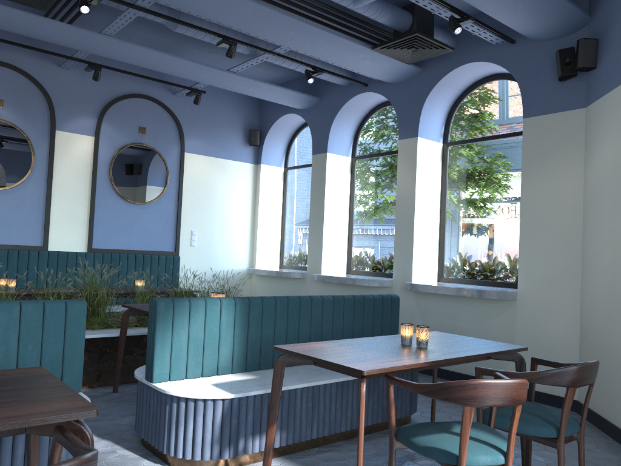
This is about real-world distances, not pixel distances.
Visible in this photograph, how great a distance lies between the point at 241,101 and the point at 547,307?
18.5ft

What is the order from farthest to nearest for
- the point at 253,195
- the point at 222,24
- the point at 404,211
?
the point at 253,195, the point at 404,211, the point at 222,24

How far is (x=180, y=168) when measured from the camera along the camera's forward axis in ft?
25.9

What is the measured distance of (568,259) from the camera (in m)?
4.83

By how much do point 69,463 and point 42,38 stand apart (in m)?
5.61

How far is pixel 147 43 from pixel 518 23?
15.1 feet

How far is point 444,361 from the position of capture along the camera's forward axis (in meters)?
2.77

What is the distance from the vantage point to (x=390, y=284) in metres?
6.38

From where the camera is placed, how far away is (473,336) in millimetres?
5523

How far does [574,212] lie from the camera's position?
4813 millimetres

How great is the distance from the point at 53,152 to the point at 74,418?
598cm

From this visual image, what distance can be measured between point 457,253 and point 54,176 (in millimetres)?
5090

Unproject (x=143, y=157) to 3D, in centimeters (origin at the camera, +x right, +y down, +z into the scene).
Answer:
(-235, -106, 755)

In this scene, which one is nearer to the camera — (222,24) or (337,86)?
(222,24)

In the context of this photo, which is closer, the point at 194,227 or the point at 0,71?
the point at 0,71

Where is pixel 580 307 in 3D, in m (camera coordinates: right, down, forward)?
(2.37, 0.66, 4.71)

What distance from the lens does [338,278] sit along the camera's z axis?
6.69m

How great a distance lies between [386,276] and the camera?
7117 mm

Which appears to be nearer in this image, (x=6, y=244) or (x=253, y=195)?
(x=6, y=244)

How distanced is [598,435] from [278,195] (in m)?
5.98

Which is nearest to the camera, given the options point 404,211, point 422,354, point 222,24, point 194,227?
point 422,354

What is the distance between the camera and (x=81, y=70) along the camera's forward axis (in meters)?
7.03

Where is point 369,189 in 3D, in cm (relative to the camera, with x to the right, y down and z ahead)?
(82, -61, 749)
